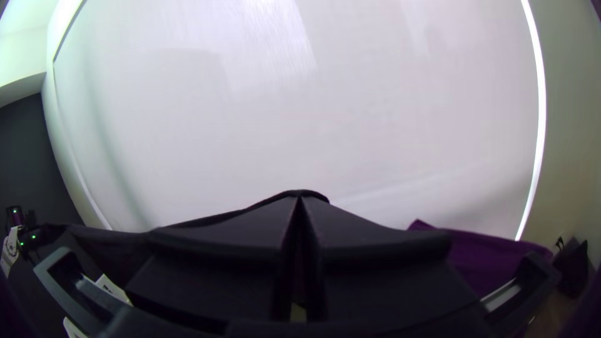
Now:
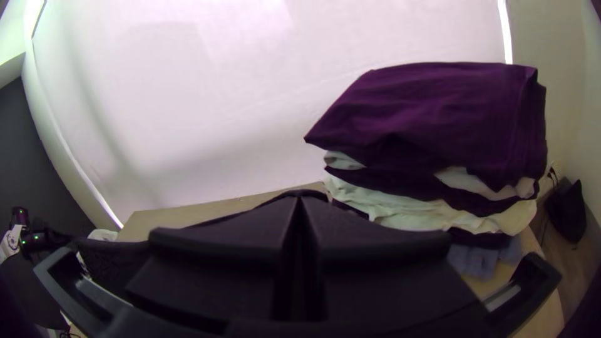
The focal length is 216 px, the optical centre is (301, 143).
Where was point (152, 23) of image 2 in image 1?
[185, 119]
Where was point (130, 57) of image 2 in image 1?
[159, 145]
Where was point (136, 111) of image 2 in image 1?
[166, 197]
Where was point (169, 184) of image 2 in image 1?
hidden
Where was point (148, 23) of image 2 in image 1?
[180, 117]
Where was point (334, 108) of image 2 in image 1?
hidden
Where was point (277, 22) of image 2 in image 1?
[329, 155]
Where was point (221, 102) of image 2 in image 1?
hidden
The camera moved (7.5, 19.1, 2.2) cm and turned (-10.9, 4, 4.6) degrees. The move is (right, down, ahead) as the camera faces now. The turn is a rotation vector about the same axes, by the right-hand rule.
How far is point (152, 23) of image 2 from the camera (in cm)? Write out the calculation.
Same point in image 1: (185, 119)
Lens distortion: too large to triangulate
Estimated depth: about 38.6 cm
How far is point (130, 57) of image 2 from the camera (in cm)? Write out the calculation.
Same point in image 1: (159, 145)
Lens distortion: too large to triangulate
Estimated depth: about 42.9 cm
